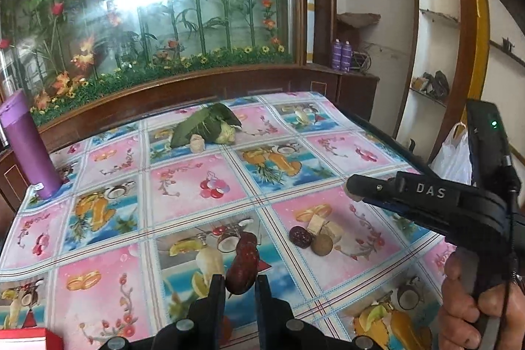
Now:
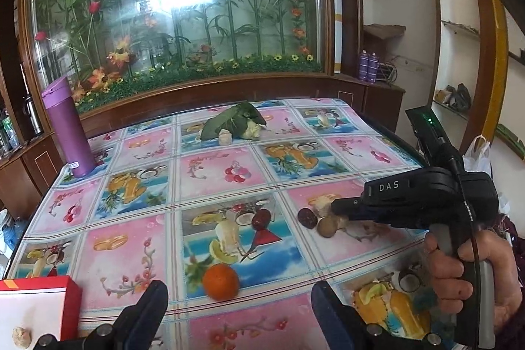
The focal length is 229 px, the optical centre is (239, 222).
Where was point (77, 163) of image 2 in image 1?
[41, 184]
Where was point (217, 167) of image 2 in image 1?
[191, 181]
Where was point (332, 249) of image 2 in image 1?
[327, 272]
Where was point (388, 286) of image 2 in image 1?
[388, 307]
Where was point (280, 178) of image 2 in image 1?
[262, 189]
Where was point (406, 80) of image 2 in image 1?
[381, 68]
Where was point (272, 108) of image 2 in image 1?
[246, 106]
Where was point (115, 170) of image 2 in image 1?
[81, 189]
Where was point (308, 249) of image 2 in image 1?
[301, 275]
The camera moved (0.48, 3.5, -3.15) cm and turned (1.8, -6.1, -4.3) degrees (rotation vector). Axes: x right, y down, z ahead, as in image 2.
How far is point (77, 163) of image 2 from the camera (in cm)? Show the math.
Match in image 1: (41, 184)
Lens distortion: too large to triangulate
Depth by eye ≈ 37.4 cm
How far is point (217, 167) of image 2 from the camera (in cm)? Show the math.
Match in image 1: (191, 181)
Lens distortion: small
With the camera's turn undone = (191, 181) rotated by (-1.8, 6.1, 4.3) degrees = (219, 186)
Parallax in y = 186 - 167 = 19 px
Pixels from centre = 186 - 222 = -36 px
Depth = (focal length · move down - pixels from centre · move ahead) / parallax = (229 · 3.5 - (-36) · (-3.15)) / 19 = (801.5 - 113.4) / 19 = 688.1 / 19 = 36.2 cm
